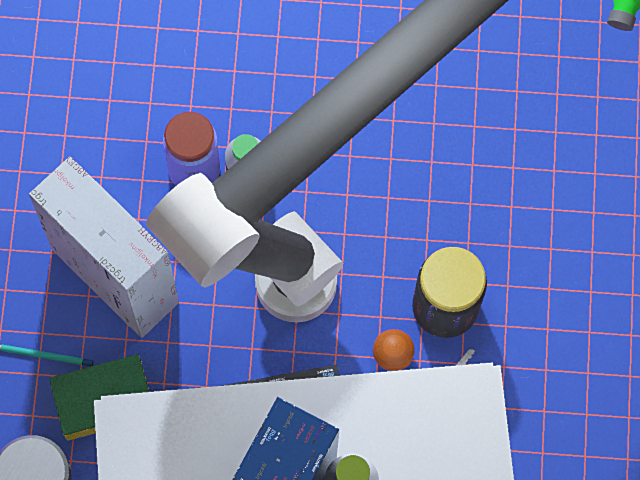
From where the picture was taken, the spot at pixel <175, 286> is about 7.4 ft away.
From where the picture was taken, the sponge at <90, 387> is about 7.4 ft away.
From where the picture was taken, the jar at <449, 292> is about 7.2 ft away.
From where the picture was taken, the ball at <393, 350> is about 7.4 ft away.
